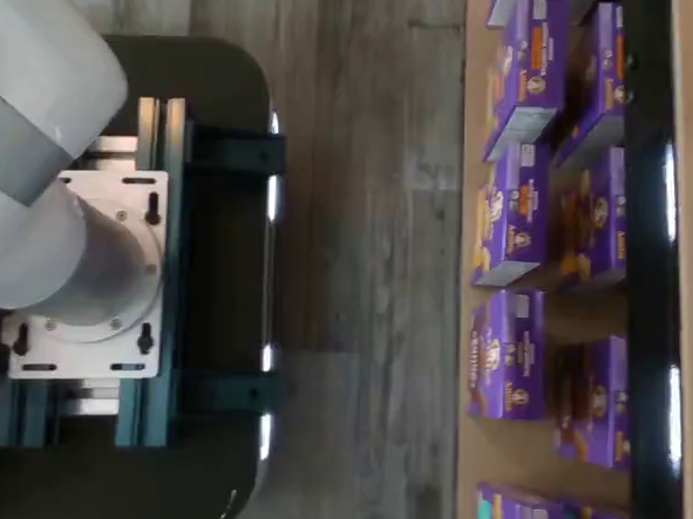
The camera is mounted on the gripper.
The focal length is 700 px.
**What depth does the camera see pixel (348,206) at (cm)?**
It's roughly 108 cm from the lens.

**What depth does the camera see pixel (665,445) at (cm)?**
It's roughly 33 cm from the lens.

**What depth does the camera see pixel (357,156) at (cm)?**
It's roughly 109 cm from the lens.

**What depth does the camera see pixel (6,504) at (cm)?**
It's roughly 68 cm from the lens.

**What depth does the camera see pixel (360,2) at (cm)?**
It's roughly 114 cm from the lens.

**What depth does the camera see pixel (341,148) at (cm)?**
It's roughly 110 cm from the lens.

